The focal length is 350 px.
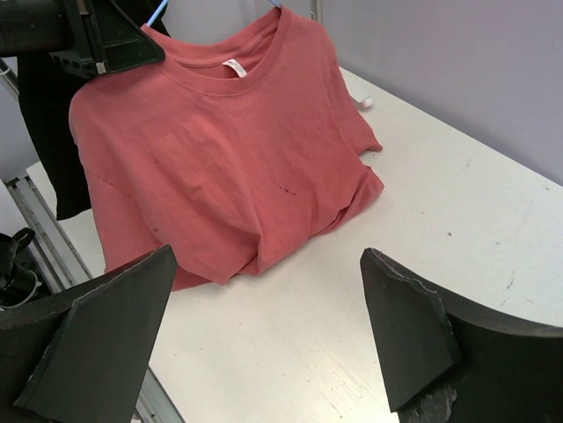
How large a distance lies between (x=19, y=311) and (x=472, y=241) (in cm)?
60.5

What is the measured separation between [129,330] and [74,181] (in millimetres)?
396

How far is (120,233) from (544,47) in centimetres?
66.0

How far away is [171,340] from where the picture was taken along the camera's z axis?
1.675 ft

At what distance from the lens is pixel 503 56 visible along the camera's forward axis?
55.9 cm

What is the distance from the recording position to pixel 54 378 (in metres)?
0.071

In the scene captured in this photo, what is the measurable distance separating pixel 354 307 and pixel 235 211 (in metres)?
0.227

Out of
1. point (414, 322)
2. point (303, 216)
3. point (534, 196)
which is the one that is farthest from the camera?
point (534, 196)

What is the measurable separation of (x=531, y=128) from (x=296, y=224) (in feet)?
1.469

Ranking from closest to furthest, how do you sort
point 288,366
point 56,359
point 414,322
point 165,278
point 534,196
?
point 56,359 → point 414,322 → point 165,278 → point 288,366 → point 534,196

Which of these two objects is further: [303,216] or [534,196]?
[534,196]

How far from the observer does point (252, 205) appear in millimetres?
476

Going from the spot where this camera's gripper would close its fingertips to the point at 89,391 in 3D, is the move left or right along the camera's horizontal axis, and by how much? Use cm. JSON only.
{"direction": "left", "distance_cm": 4.1}

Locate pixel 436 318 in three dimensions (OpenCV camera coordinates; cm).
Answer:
(3.7, 2.4, 8.1)

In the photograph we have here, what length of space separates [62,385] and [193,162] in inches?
14.59

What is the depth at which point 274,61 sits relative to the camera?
1.534 feet

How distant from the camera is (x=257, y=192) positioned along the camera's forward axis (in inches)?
19.98

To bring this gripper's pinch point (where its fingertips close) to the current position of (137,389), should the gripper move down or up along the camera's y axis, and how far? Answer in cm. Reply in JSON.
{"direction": "down", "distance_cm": 4.1}

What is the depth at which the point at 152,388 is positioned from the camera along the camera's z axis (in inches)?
18.88

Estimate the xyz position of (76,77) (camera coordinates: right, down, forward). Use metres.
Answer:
(-0.225, -0.152, 0.373)

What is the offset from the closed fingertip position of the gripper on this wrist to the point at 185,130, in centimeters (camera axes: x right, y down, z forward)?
(-10.9, -11.9, 26.1)

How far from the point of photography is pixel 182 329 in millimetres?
519

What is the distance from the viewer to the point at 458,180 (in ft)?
2.045

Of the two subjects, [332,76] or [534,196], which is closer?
[332,76]

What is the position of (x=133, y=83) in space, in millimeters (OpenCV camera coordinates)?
(-158, -141, 363)

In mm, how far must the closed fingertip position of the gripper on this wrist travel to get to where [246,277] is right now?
418
